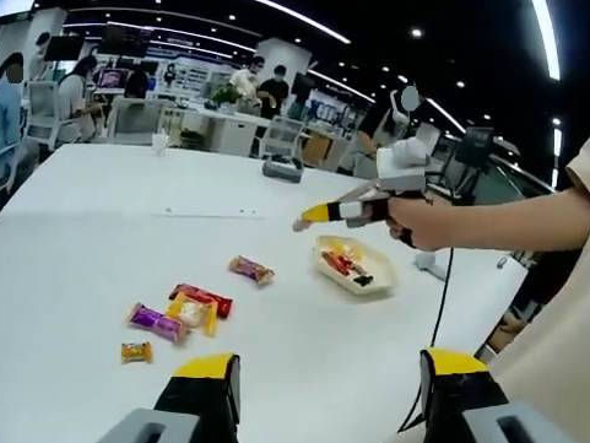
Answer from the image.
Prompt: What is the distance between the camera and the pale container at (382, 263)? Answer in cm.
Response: 62.2 cm

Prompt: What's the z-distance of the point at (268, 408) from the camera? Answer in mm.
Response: 243 mm

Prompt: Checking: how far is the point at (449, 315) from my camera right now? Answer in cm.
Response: 50.9 cm

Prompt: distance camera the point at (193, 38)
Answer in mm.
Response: 4667 mm

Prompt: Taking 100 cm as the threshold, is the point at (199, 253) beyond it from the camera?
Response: No

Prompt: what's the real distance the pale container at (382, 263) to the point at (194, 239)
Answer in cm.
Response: 44.6 cm

